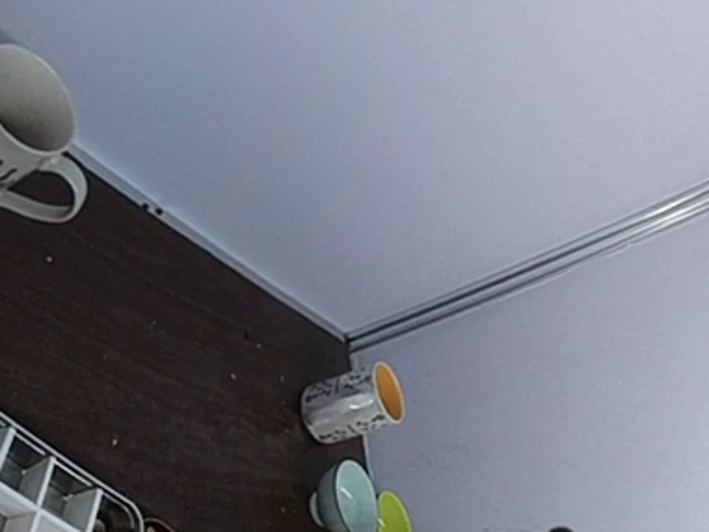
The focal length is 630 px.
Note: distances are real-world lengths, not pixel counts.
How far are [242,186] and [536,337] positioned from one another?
53.7 cm

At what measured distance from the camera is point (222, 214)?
31.02 inches

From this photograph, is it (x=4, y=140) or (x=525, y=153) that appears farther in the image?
(x=525, y=153)

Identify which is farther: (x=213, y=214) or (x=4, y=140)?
(x=213, y=214)

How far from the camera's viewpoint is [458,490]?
93.7cm

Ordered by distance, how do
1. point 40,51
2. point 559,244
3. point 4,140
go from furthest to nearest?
point 559,244
point 40,51
point 4,140

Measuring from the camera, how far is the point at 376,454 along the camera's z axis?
103.6cm

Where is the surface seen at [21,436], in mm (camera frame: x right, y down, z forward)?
(-234, 122, 389)

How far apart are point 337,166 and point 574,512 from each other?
0.60m

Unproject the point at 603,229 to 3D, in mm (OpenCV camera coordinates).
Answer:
(413, -58, 983)

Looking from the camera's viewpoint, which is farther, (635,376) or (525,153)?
(635,376)

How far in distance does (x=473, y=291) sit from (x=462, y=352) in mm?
106

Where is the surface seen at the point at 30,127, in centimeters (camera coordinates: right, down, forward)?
(-24.4, -10.3, 42.2)

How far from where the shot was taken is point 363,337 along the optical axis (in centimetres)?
111.8

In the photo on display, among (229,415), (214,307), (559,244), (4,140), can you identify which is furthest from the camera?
(559,244)

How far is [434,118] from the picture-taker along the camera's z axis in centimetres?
71.8

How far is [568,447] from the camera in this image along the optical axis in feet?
2.90

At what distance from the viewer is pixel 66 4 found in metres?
0.50

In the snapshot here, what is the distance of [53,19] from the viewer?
51.1 centimetres

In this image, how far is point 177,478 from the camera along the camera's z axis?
0.58 m

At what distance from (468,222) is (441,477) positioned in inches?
16.00

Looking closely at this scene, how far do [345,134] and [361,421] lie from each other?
36.7cm

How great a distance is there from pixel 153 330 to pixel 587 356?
651 mm
